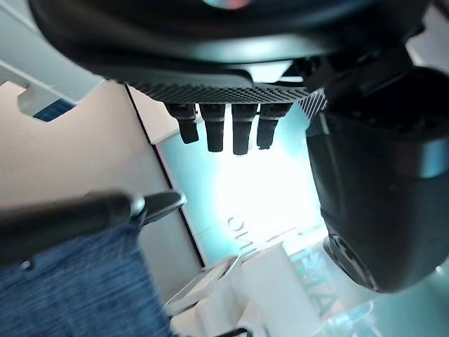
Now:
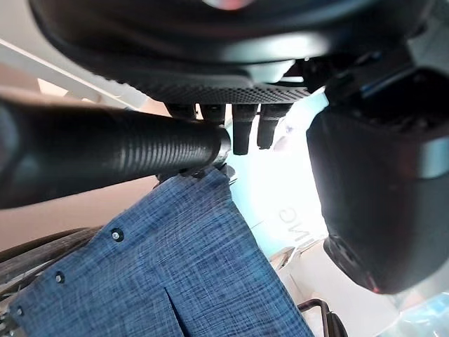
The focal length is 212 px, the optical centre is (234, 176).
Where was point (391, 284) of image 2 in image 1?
on the gripper
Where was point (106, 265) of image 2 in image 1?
[12, 292]
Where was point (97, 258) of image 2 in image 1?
[3, 283]
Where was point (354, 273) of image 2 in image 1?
on the gripper
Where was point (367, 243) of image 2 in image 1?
on the gripper
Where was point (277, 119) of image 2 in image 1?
on the gripper
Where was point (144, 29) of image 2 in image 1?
on the gripper
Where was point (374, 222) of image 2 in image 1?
on the gripper
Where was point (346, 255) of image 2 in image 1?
on the gripper
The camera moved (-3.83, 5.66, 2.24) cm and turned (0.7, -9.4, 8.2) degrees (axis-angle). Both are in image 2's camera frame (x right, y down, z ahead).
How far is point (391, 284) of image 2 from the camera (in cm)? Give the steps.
In image 1: it moves with the camera, so can't triangulate
Depth by eye ≈ 6.8 cm
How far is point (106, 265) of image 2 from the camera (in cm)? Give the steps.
In image 1: (12, 292)
Lens distortion: too large to triangulate
Depth by eye ≈ 21.2 cm
